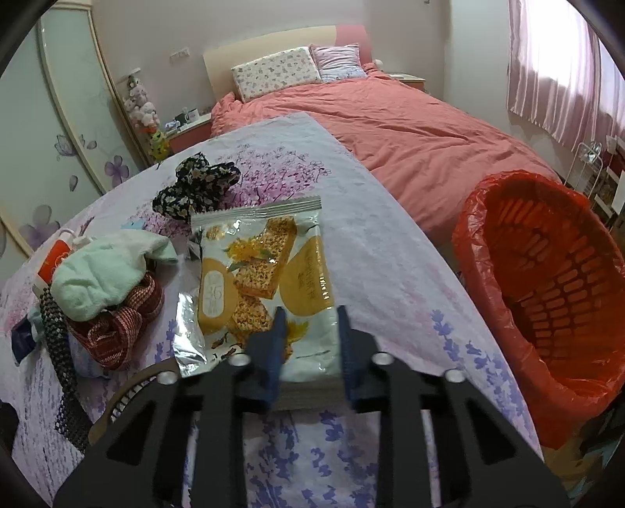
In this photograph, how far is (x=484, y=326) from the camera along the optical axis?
0.334 ft

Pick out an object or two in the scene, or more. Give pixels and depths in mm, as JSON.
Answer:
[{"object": "flowered bedspread", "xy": [391, 274], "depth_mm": 131}, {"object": "snack packet", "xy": [270, 281], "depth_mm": 126}]

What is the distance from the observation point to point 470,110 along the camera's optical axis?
1.844 metres

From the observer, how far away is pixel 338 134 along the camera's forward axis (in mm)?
828

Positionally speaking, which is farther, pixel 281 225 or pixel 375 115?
pixel 375 115

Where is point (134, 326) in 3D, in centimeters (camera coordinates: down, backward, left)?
(4.6, -12.0, 11.7)

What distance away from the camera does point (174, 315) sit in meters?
0.136

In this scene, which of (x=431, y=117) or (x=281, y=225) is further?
(x=431, y=117)

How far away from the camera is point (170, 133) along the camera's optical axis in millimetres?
1454

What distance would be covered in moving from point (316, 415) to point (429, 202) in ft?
1.784

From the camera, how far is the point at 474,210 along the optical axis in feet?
0.551

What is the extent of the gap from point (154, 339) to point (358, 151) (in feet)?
2.466

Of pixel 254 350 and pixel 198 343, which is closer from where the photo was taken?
pixel 254 350

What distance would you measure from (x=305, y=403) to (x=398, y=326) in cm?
5.8

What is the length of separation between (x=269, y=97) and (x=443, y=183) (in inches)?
53.76

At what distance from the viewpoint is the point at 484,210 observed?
0.547 ft

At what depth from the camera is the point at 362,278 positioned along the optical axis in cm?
13.2

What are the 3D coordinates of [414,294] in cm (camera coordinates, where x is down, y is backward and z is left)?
(2.1, -12.0, -5.3)
